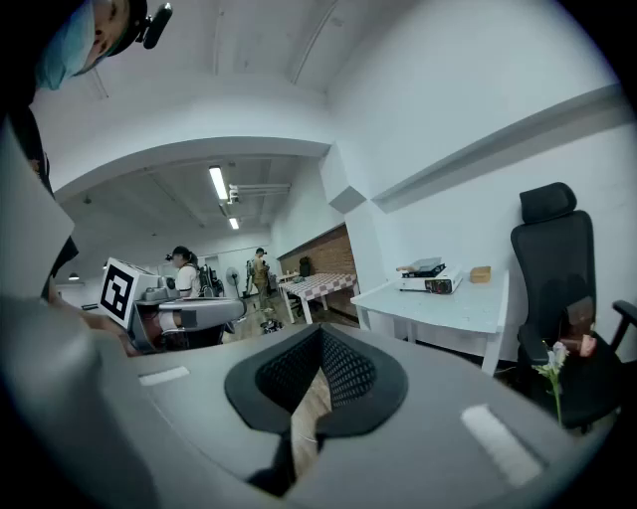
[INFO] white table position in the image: (448, 305)
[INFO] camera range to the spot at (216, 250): 5136 millimetres.
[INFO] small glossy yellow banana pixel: No small glossy yellow banana in this image.
